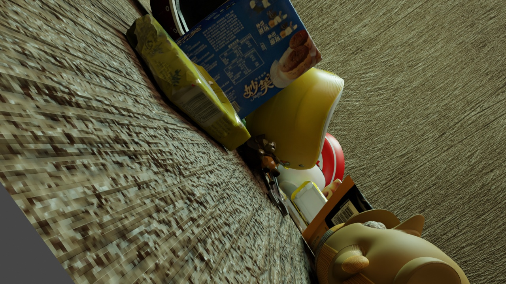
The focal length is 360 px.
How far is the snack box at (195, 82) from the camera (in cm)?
44.9
